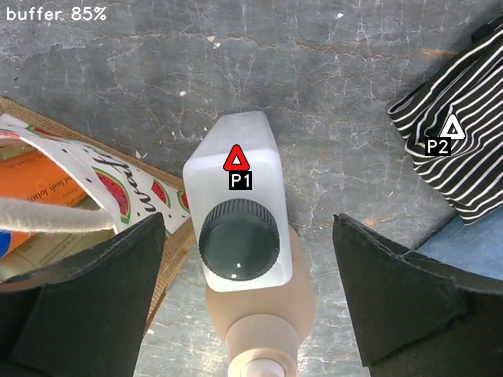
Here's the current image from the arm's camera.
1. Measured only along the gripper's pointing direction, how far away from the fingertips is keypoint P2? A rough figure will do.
About 12 cm
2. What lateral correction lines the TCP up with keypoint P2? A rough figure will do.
Right by 17 cm
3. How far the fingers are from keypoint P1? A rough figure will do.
About 3 cm
